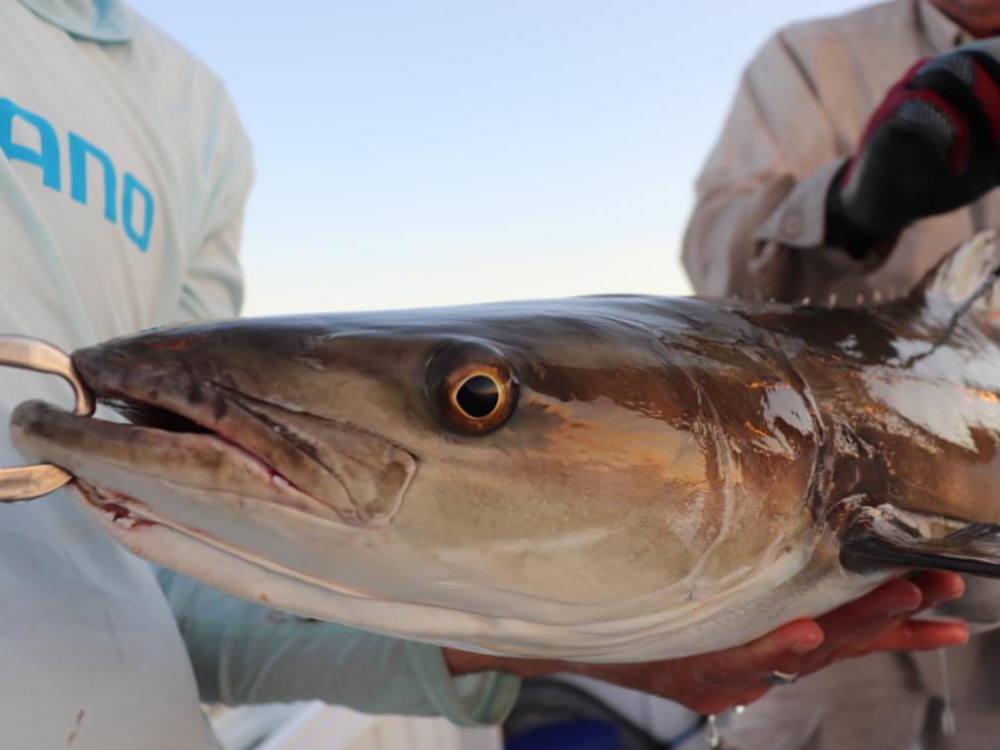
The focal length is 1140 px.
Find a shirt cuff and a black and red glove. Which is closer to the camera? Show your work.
Shirt cuff: pixel (462, 689), depth ≈ 62.8 cm
Black and red glove: pixel (957, 133), depth ≈ 72.9 cm
Compare the depths: 62.8 < 72.9
Closer to the camera: shirt cuff
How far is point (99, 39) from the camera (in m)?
0.59
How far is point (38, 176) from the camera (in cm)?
51.6
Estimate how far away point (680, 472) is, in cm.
49.1
